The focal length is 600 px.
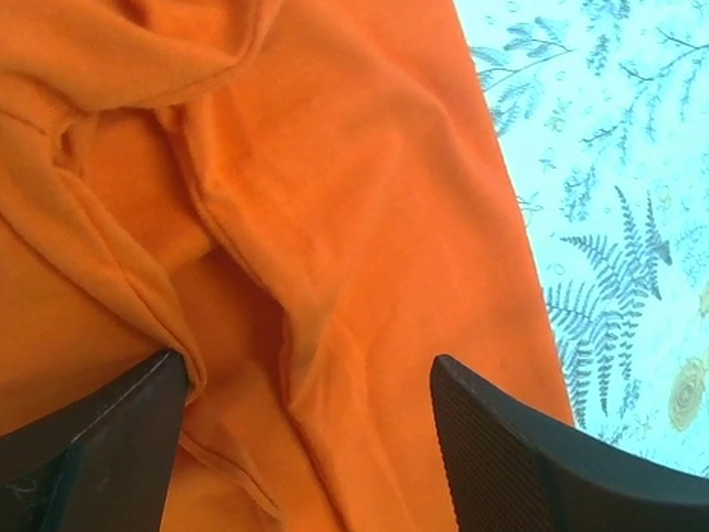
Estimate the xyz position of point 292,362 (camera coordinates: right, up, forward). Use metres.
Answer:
(-0.017, -0.026, 0.161)

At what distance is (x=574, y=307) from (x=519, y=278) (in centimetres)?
5.4

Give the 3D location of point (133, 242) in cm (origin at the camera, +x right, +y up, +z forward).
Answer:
(-5.1, 0.5, 13.4)

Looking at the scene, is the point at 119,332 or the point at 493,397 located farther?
the point at 119,332

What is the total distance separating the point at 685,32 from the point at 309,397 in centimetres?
25.4

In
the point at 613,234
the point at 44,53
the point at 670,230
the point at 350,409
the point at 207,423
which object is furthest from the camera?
the point at 670,230

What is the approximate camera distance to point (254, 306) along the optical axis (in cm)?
16.3

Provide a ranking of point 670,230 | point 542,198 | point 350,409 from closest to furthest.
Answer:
point 350,409
point 542,198
point 670,230

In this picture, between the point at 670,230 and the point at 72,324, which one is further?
the point at 670,230

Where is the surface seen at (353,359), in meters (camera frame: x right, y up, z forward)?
(0.000, -0.029, 0.187)

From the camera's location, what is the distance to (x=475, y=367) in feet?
0.732

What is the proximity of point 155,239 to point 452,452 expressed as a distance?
0.083 metres

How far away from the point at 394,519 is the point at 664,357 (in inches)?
7.79

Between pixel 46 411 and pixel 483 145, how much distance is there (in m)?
0.155

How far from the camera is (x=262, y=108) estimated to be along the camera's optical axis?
0.497 ft

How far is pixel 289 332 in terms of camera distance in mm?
154

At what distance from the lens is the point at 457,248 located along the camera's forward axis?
21.0 centimetres

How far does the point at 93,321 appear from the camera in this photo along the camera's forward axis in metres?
0.133

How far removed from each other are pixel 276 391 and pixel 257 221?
0.055 m

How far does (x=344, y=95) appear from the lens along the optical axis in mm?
166

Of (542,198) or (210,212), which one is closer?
(210,212)

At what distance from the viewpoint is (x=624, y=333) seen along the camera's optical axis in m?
0.299

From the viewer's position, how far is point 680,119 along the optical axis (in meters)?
0.303
